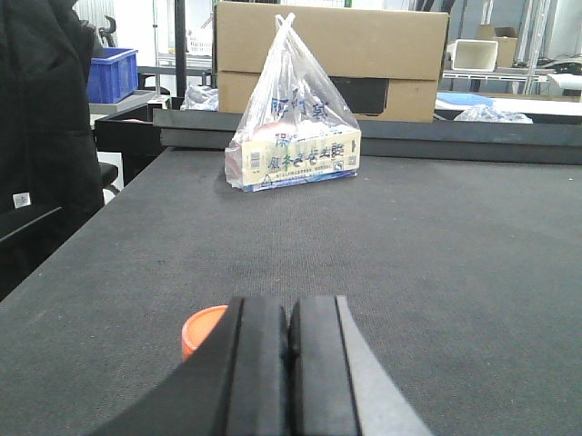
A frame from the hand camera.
Is the big brown box @ column 364, row 54 in front of the point at column 484, row 113, as seen from the camera? (yes/no) -> Yes
is the bag @ column 296, row 137 nearer to camera compared to the blue bin @ column 110, row 74
(yes/no) -> Yes
Where along the depth axis is the point at column 235, row 341, counting from the camera? (in inches) -> From the lens, the point at column 235, row 341 is about 3.5 inches away.
Estimate depth: the point at column 456, row 252. (in inches) -> The z-distance from the camera to the point at column 456, row 252 is 20.6 inches.
Which is further into the scene, the point at column 15, row 149 or the point at column 250, row 190? -> Ranking the point at column 15, row 149 and the point at column 250, row 190 by depth, the farther comes out as the point at column 15, row 149.
From the camera's point of view, how much farther is the point at column 338, row 301 than the point at column 353, row 382? (in inches) -> Along the depth axis, the point at column 338, row 301 lies beyond the point at column 353, row 382 by 0.9 inches.
